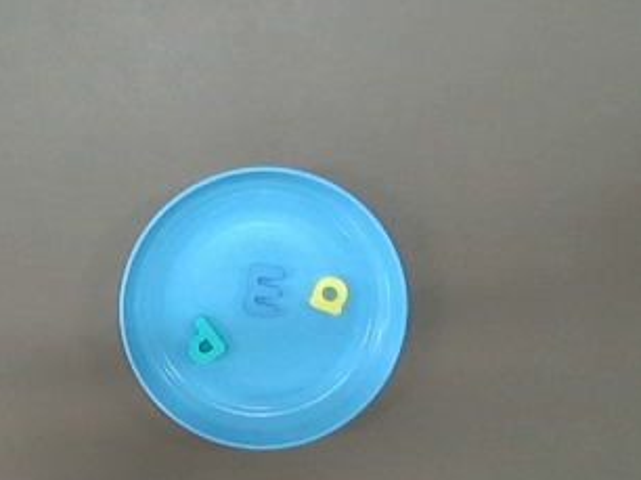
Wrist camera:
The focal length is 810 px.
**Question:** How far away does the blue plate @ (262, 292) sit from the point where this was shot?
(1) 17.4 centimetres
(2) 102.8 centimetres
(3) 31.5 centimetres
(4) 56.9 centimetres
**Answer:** (4) 56.9 centimetres

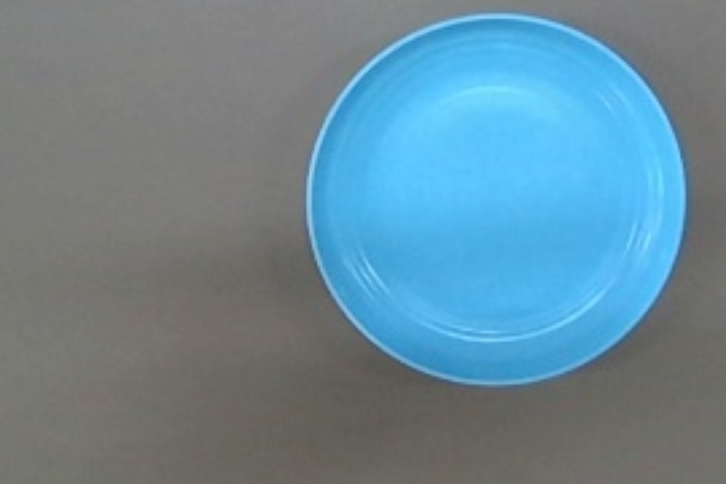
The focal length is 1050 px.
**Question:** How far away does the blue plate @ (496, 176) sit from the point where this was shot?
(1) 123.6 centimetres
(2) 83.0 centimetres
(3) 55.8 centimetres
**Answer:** (3) 55.8 centimetres

